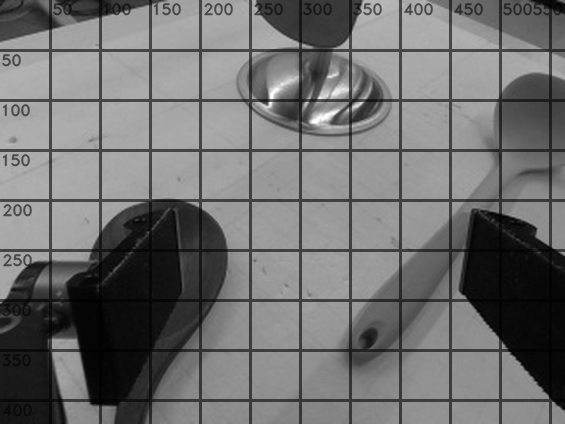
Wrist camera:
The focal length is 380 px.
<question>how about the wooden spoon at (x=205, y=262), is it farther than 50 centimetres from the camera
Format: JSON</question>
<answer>{"result": false}</answer>
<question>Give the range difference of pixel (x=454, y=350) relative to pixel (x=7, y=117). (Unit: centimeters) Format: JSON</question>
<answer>{"result_cm": -8.1}</answer>
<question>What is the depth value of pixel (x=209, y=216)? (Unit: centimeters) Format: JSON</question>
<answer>{"result_cm": 23.5}</answer>
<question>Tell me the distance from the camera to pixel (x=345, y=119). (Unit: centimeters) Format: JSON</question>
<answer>{"result_cm": 33.6}</answer>
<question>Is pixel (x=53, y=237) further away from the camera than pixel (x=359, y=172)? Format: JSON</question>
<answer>{"result": false}</answer>
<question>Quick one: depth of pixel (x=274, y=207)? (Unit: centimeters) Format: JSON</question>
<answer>{"result_cm": 26.7}</answer>
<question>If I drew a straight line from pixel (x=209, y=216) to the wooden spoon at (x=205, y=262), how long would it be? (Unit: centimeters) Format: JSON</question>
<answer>{"result_cm": 3.1}</answer>
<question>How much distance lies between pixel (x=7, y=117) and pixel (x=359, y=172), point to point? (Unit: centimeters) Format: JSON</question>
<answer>{"result_cm": 27.7}</answer>
